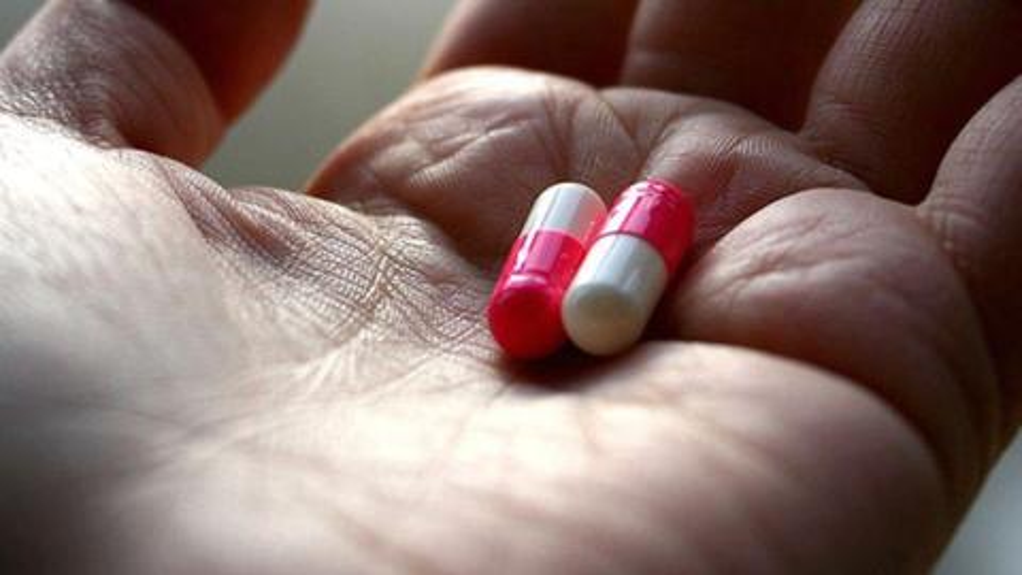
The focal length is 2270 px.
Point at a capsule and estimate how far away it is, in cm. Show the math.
Pixel: (629, 267)
Endpoints: (584, 350), (673, 186)
Span in pixels = sqrt((673 - 584)^2 + (350 - 186)^2) = 187 px
True span: about 1.7 cm
Depth = focal length * true span / span in pixels = 2270 * 1.7 / 187 = 20.6 cm
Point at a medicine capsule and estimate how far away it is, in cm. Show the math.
Pixel: (544, 271)
Endpoints: (509, 354), (578, 184)
Span in pixels = sqrt((578 - 509)^2 + (354 - 184)^2) = 183 px
True span: about 1.7 cm
Depth = focal length * true span / span in pixels = 2270 * 1.7 / 183 = 21.1 cm
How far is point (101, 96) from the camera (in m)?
0.237
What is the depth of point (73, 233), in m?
0.209
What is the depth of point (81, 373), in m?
0.195
